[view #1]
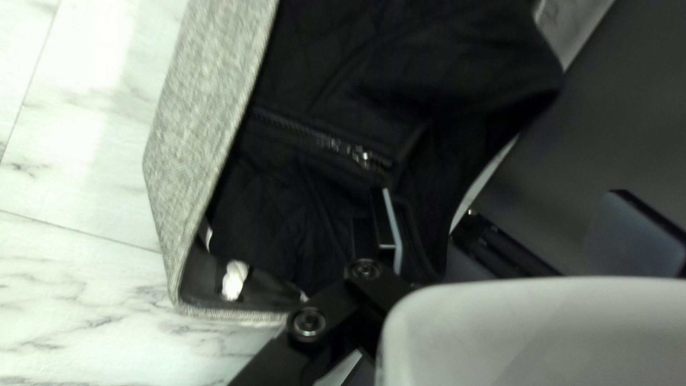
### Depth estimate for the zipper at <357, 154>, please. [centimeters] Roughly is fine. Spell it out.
twenty-three centimetres

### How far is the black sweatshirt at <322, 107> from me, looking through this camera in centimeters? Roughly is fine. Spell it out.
twenty-two centimetres

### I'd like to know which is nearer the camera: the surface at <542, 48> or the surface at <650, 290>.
the surface at <650, 290>

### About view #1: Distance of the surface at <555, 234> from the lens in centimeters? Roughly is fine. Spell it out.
forty-three centimetres

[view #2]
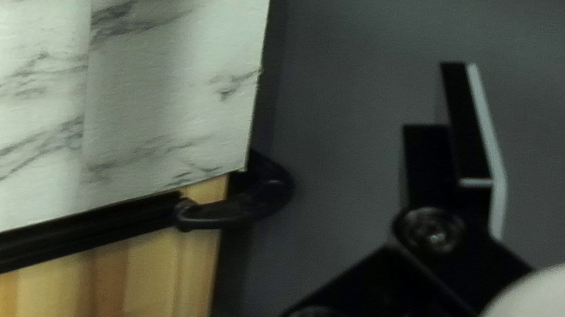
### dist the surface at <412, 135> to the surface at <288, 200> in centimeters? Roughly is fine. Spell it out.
fifty-six centimetres

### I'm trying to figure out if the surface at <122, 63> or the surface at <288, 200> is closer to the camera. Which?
the surface at <122, 63>

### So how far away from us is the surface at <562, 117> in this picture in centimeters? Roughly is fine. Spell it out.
forty-nine centimetres

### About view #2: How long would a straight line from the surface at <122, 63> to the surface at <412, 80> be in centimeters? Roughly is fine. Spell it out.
twenty-one centimetres

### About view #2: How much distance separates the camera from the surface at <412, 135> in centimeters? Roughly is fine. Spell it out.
thirteen centimetres

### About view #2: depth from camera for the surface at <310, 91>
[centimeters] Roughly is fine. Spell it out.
sixty-six centimetres

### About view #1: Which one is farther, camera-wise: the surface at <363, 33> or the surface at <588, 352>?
the surface at <363, 33>

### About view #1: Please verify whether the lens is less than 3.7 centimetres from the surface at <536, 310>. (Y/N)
N

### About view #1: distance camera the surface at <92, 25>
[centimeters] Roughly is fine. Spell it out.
twenty-seven centimetres

